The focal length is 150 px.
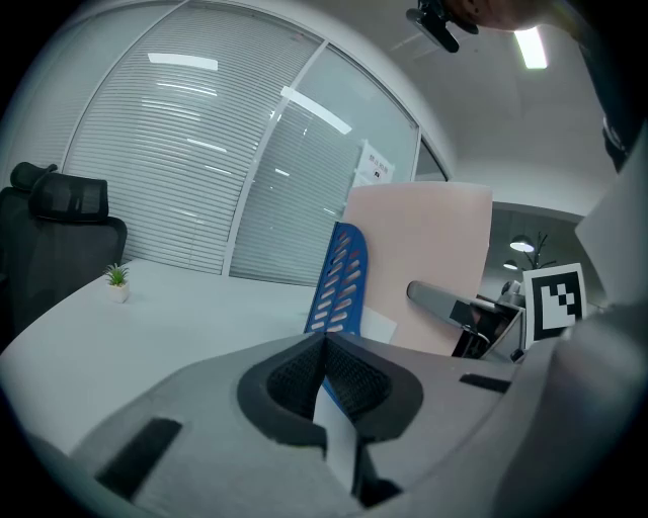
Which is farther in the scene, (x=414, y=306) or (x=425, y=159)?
(x=425, y=159)

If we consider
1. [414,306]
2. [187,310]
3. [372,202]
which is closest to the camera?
[414,306]

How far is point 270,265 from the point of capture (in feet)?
2.441

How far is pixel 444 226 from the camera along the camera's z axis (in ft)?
0.508

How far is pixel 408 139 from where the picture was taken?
1.025 metres

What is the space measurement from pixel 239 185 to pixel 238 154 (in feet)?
0.473

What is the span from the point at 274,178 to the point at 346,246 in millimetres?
593

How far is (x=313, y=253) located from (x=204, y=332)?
2.094 feet

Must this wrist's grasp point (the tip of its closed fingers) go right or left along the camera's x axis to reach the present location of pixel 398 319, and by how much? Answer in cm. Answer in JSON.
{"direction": "right", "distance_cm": 8.6}

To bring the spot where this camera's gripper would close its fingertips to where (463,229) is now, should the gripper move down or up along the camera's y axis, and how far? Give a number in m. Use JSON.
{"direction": "up", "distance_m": 0.087}

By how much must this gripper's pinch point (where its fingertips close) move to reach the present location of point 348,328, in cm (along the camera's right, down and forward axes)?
(2.9, 5.4, 10.9)

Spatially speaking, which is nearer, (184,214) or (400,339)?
(400,339)

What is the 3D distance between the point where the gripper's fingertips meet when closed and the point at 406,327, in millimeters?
113

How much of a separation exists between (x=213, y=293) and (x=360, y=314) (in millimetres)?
499

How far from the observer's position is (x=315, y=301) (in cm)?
30.2

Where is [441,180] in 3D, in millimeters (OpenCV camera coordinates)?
(1555, -1029, 1595)

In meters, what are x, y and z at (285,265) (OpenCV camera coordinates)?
(-0.204, 0.039, 0.780)

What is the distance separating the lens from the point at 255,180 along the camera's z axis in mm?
614

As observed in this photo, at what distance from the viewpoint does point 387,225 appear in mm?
215

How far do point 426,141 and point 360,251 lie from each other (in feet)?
5.959

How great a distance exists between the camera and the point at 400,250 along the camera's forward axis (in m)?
0.196

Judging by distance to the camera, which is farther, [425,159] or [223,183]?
[425,159]

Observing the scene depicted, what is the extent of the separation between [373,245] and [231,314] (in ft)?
1.388

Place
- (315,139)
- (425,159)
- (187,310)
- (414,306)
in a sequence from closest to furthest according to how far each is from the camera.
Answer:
(414,306) → (187,310) → (315,139) → (425,159)

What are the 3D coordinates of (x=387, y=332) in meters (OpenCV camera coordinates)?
(0.084, 0.099, 0.183)

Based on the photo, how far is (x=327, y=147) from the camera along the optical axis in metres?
0.729

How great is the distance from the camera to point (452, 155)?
1.504m
